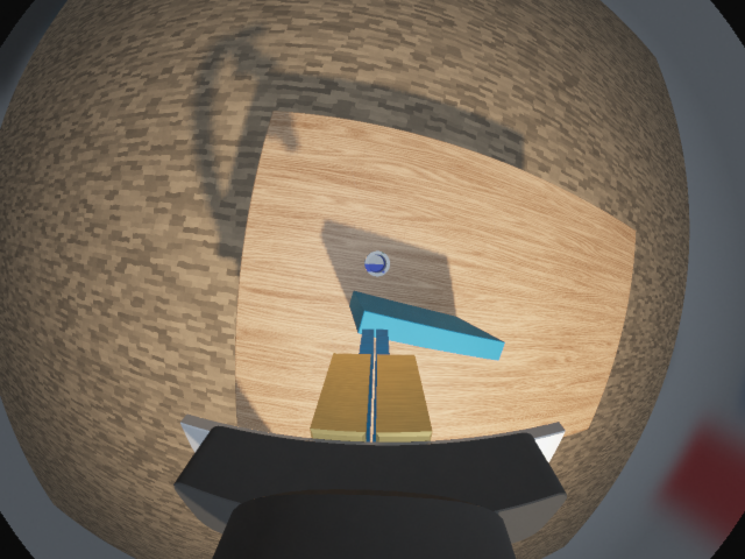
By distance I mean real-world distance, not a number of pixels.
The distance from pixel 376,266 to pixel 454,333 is 174 millimeters.
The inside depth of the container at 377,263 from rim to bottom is 19 millimeters.
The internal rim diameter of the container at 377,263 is 28 millimeters.
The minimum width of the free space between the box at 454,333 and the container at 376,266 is 31 millimeters.
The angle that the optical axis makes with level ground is 80°.
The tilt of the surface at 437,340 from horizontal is 0°.
